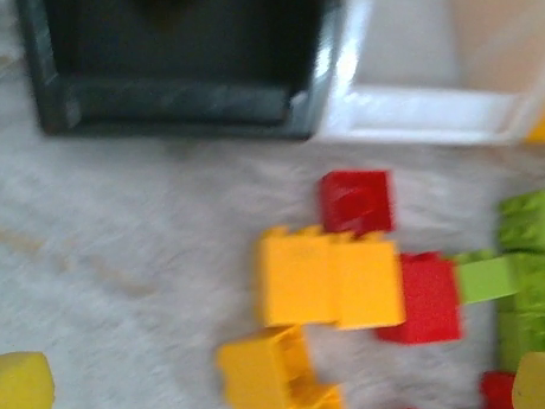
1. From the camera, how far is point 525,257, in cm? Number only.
25.0
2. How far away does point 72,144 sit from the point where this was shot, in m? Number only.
0.222
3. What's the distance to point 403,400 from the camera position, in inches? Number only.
9.4
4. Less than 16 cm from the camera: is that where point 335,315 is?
Nope.
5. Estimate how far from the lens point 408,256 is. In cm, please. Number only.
22.6
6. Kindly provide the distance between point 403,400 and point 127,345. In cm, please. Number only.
14.1
